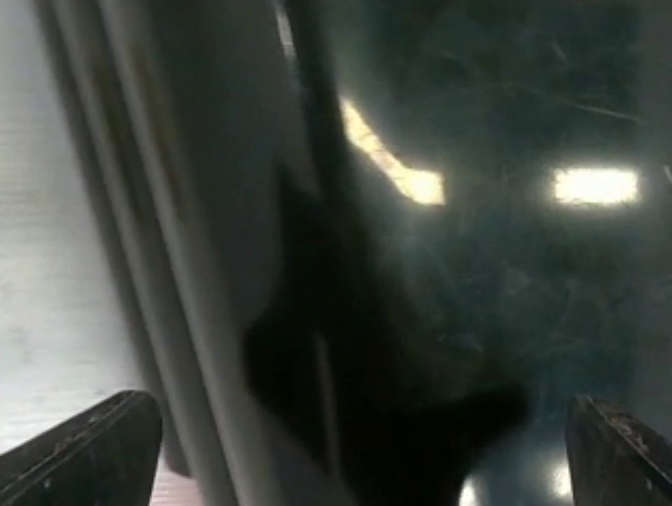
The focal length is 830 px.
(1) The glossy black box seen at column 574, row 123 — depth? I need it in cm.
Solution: 15.2
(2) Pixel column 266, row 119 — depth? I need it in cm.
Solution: 13.9
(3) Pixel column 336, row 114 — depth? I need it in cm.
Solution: 13.8
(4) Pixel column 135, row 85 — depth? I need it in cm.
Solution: 14.8
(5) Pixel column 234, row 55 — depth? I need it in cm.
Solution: 13.8
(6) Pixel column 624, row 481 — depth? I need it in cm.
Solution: 11.0
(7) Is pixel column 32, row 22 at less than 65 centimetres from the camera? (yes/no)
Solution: Yes.
